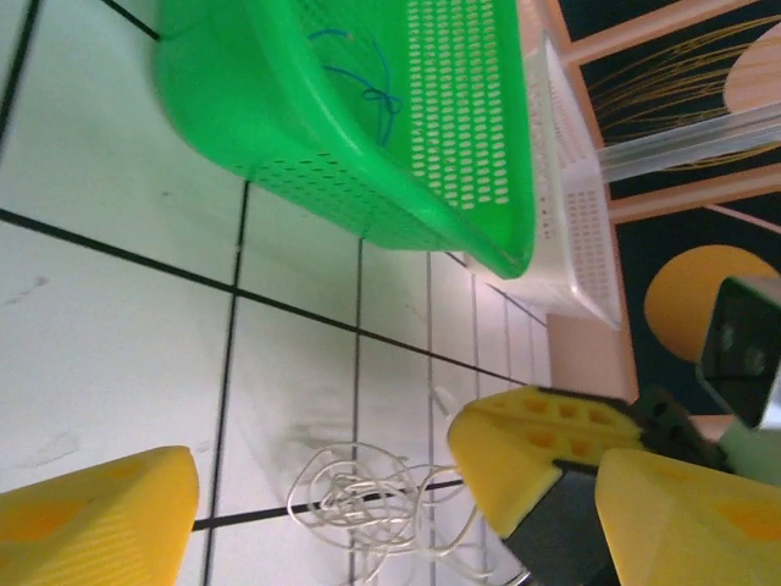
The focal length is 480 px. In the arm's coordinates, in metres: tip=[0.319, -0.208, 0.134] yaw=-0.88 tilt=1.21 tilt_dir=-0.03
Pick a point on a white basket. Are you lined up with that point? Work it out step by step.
White basket: pixel (570, 280)
Going straight down, the gripper lands at: (58, 464)
Error right in the image: about 0.311 m
Error up in the image: about 0.140 m
Image right, in the arm's axes = (cos(yaw), sin(yaw)) = (cos(-0.88), sin(-0.88)) = (0.637, -0.771)
Image up, in the arm's axes = (-sin(yaw), cos(yaw)) = (0.771, 0.637)
Move = error right * image right + error up * image up = 0.311 * (0.637, -0.771) + 0.140 * (0.771, 0.637) = (0.306, -0.151) m
New position = tip + move = (0.319, -0.208) + (0.306, -0.151) = (0.625, -0.359) m
Length of the move = sqrt(0.306^2 + (-0.151)^2) = 0.341 m
Lined up (within 0.02 m)? 0.341 >= 0.02, so no
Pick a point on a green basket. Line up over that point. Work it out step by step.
Green basket: pixel (375, 112)
Going straight down, the gripper lands at: (58, 464)
Error right in the image: about 0.161 m
Error up in the image: about 0.240 m
Image right, in the arm's axes = (cos(yaw), sin(yaw)) = (cos(-0.88), sin(-0.88)) = (0.637, -0.771)
Image up, in the arm's axes = (-sin(yaw), cos(yaw)) = (0.771, 0.637)
Move = error right * image right + error up * image up = 0.161 * (0.637, -0.771) + 0.240 * (0.771, 0.637) = (0.288, 0.029) m
New position = tip + move = (0.319, -0.208) + (0.288, 0.029) = (0.607, -0.179) m
Length of the move = sqrt(0.288^2 + 0.029^2) = 0.289 m
Already lined up (within 0.02 m)? 0.289 >= 0.02, so no
